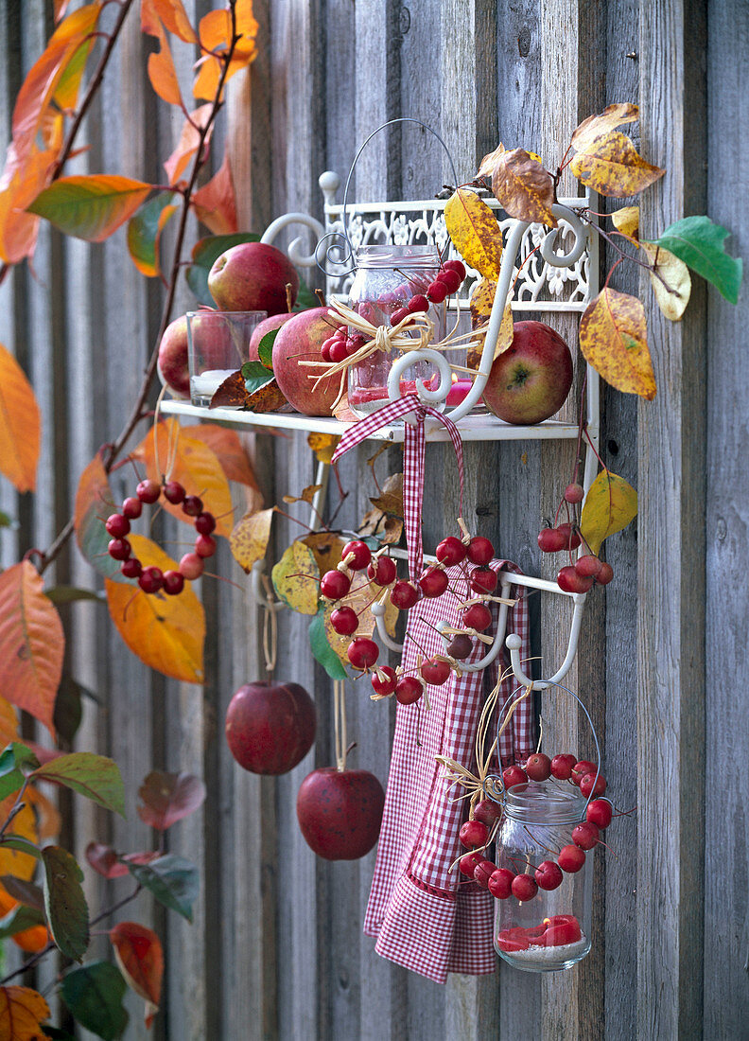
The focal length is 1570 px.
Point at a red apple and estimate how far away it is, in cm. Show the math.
Location: (304, 350)
Edges: (303, 311), (307, 414)
Span in the image = sqrt((307 - 303)**2 + (414 - 311)**2) = 103 px
Physical span ~ 7.7 cm
Depth = focal length * physical span / span in the image = 1570 * 7.7 / 103 = 117.4 cm
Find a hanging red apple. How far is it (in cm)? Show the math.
Location: (270, 727)
Edges: (245, 768), (297, 683)
Span in the image = sqrt((297 - 245)**2 + (768 - 683)**2) = 100 px
Physical span ~ 8.8 cm
Depth = focal length * physical span / span in the image = 1570 * 8.8 / 100 = 138.2 cm
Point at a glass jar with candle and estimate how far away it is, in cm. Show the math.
Location: (550, 908)
Edges: (542, 782), (544, 971)
Span in the image = sqrt((544 - 542)**2 + (971 - 782)**2) = 189 px
Physical span ~ 13.6 cm
Depth = focal length * physical span / span in the image = 1570 * 13.6 / 189 = 113.0 cm
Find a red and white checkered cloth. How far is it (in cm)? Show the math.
Location: (429, 813)
Edges: (420, 972), (461, 570)
Span in the image = sqrt((461 - 420)**2 + (972 - 570)**2) = 404 px
Physical span ~ 31.9 cm
Depth = focal length * physical span / span in the image = 1570 * 31.9 / 404 = 124.0 cm
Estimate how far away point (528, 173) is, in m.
1.050
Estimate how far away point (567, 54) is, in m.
1.138
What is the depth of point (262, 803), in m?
1.616
